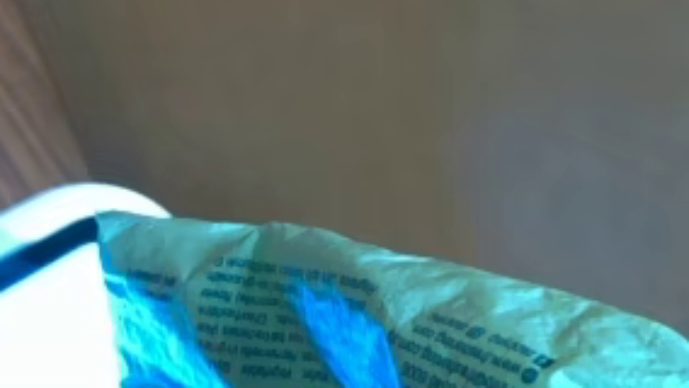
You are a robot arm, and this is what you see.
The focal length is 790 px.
[INFO] less depth (the point at <423, 149> vs the point at <44, 357>): the point at <44, 357>
[INFO] depth to the point at <54, 238>: 0.18 metres
[INFO] the point at <190, 107> camera depth: 0.29 metres
[INFO] real distance the point at <54, 238> to the point at <185, 134>: 0.12 metres
[INFO] the point at <190, 107> to the point at <319, 129> straight line: 0.05 metres
[INFO] the point at <185, 134> depth: 0.29 metres
